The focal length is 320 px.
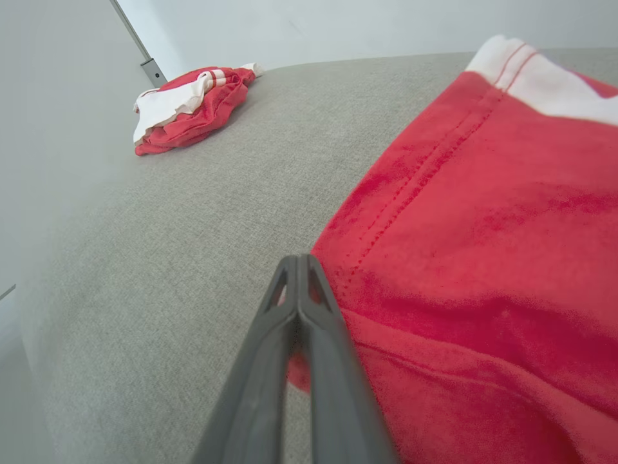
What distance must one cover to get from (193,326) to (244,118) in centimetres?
24.8

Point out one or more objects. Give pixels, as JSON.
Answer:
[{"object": "garment", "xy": [508, 225]}]

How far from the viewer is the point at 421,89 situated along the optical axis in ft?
0.826

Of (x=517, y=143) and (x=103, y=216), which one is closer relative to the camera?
(x=517, y=143)

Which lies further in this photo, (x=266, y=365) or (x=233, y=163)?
(x=233, y=163)

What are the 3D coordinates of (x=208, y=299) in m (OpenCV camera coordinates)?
(-0.057, 0.038, 0.177)

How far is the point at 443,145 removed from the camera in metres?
0.132

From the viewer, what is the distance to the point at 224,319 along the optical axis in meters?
0.162

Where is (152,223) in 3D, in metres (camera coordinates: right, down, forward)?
(-0.132, -0.007, 0.268)

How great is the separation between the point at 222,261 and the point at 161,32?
109.1 cm

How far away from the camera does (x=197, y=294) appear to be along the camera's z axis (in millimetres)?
184

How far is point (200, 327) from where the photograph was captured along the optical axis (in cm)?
16.6

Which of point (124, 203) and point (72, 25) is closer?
point (124, 203)

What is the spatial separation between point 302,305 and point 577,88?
0.137 metres

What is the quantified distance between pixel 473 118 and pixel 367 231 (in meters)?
0.066

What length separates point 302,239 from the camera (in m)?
0.176

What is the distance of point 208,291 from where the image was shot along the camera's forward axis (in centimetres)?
18.0

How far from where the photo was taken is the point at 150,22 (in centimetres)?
98.1
